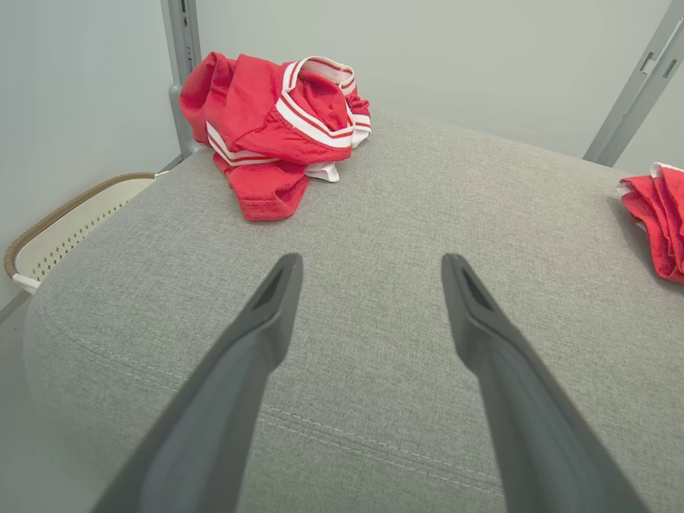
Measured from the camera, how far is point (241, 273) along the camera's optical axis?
26.1cm

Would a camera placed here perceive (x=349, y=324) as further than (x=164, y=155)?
No

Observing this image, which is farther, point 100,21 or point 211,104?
point 100,21

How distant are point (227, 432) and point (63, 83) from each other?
0.673m

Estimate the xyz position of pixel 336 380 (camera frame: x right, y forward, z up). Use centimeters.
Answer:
(-0.3, 22.3, -7.9)

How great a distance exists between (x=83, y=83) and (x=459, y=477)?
72.5cm

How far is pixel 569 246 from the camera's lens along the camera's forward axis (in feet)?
1.012

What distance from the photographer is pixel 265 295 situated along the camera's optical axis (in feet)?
0.290

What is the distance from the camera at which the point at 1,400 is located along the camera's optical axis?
499 millimetres

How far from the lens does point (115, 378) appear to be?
0.759 feet

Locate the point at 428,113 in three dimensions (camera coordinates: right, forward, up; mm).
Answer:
(205, 804, 338)

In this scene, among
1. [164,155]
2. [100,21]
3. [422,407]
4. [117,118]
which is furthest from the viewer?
[164,155]

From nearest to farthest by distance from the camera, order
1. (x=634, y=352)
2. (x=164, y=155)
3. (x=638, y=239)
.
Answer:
(x=634, y=352) < (x=638, y=239) < (x=164, y=155)

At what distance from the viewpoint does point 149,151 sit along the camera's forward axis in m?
0.760

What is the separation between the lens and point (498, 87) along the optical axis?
0.725m

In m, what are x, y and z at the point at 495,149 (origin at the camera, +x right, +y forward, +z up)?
(0.208, 0.455, 0.144)

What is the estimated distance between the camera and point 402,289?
261mm

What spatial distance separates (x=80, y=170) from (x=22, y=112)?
5.23 inches

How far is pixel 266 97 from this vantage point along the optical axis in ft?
1.108

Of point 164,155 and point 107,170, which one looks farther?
point 164,155

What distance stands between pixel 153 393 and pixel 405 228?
0.223m

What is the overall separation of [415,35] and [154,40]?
0.533 meters

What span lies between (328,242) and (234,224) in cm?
7.9
